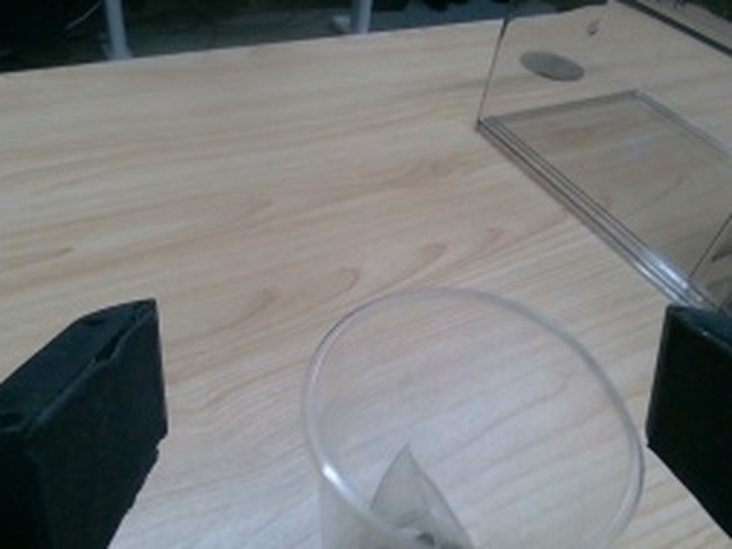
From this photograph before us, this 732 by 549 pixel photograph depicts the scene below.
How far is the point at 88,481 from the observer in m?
0.07

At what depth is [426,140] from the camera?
1.274 feet

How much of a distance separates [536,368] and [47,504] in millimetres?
119

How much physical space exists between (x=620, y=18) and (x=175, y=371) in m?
0.25

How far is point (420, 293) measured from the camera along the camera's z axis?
15.2 centimetres

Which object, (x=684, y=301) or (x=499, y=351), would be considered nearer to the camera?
(x=499, y=351)

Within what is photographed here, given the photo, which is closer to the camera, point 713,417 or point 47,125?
point 713,417

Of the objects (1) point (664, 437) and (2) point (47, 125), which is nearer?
(1) point (664, 437)

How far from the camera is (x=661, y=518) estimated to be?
0.733ft

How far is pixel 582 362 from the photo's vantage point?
14.2cm

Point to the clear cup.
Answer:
(473, 455)

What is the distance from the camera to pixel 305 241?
0.30m

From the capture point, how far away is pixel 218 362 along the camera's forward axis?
0.803 feet

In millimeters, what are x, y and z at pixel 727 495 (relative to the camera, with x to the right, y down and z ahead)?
(46, 28, 80)

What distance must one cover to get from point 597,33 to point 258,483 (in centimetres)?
25.9

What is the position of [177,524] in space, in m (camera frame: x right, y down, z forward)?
(-0.061, 0.081, 0.196)

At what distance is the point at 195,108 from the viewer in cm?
37.8

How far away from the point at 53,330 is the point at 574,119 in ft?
0.89
